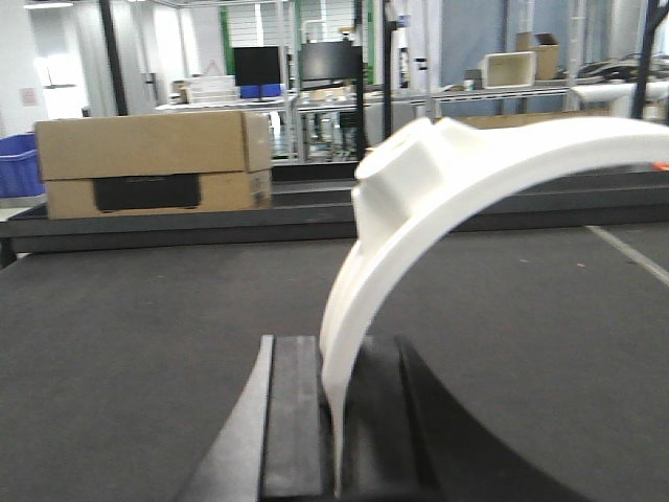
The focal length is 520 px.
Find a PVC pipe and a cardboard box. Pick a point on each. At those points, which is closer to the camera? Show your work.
PVC pipe: at (439, 209), depth ≈ 8.3 cm
Cardboard box: at (158, 161), depth ≈ 115.1 cm
Comparison: 8.3 < 115.1
Answer: PVC pipe
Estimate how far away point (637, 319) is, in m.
0.726
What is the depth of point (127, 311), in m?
0.871
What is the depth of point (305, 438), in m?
0.081
